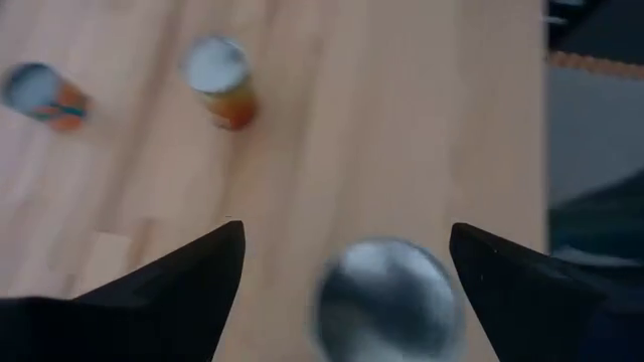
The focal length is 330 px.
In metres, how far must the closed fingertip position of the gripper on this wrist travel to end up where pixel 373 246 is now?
0.05

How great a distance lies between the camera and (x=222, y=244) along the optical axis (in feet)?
0.28

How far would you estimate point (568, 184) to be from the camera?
4.111ft

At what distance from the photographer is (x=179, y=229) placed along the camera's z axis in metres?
0.39

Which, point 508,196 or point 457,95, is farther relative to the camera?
point 457,95

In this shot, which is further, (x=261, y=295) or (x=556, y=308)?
(x=261, y=295)

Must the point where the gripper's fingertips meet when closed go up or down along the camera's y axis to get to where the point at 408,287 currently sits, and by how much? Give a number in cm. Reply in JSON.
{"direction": "down", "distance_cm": 2.8}

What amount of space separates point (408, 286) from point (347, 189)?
26.4 centimetres

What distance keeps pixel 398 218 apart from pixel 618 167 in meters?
1.44

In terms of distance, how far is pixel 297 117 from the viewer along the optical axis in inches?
17.07

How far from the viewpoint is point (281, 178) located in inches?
16.21

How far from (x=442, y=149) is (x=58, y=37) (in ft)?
1.76

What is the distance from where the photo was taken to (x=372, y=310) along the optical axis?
0.481ft

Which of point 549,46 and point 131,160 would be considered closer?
point 131,160

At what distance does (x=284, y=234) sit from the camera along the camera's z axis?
0.40 metres

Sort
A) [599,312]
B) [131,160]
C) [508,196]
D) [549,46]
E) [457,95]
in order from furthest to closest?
[549,46] → [131,160] → [457,95] → [508,196] → [599,312]

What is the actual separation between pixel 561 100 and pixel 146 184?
1573mm

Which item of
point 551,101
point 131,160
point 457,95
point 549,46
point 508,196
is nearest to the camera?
point 508,196

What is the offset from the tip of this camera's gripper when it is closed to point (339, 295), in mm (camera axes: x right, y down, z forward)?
(-3, 31, 38)

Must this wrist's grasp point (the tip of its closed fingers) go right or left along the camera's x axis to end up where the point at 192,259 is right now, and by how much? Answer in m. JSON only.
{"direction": "left", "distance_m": 0.040}

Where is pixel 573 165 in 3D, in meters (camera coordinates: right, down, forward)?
(0.984, -0.074, 1.274)

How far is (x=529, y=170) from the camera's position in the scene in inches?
10.88

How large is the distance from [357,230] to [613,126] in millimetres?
1501

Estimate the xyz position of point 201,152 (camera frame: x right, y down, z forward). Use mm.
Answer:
(-157, -41, 417)

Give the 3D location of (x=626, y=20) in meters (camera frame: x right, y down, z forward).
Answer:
(1.347, -0.729, 1.443)

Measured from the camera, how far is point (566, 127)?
1.31 meters

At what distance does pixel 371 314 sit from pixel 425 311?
0.080 ft
